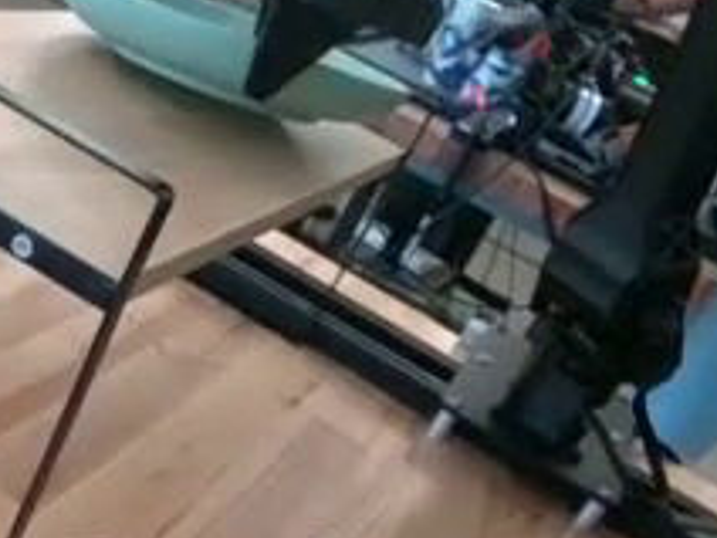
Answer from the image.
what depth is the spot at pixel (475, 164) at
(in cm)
~184.3 cm.
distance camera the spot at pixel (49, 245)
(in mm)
~343 mm.
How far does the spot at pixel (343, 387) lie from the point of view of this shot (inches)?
~29.2 in.
